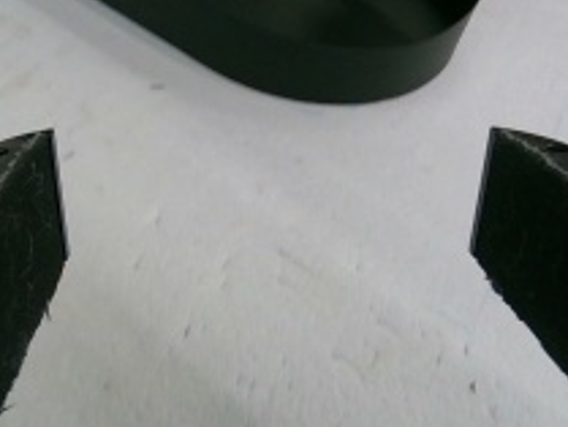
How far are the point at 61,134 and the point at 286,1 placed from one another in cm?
13.8

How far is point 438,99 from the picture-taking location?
0.871 ft

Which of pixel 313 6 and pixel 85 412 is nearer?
pixel 85 412

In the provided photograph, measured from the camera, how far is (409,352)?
7.32 inches

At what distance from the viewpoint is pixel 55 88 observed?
22.6 cm

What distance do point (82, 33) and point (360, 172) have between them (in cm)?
13.4

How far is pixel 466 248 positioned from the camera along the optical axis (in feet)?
0.708

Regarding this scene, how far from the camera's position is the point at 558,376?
19.1 cm

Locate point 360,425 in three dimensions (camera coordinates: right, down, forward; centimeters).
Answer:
(2.1, 5.9, 16.8)

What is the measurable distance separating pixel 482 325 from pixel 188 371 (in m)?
0.095

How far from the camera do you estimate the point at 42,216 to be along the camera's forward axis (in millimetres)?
99

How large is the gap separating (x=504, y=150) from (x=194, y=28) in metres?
0.165

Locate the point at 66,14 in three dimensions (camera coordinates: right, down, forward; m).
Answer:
(-0.098, -0.090, 0.255)

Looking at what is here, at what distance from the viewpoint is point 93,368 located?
0.162 metres

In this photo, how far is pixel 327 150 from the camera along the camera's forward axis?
23.3 centimetres

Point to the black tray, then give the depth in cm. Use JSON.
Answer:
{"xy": [354, 63], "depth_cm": 23.4}

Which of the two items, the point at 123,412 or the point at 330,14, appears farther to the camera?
the point at 330,14

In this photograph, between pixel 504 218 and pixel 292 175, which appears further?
pixel 292 175
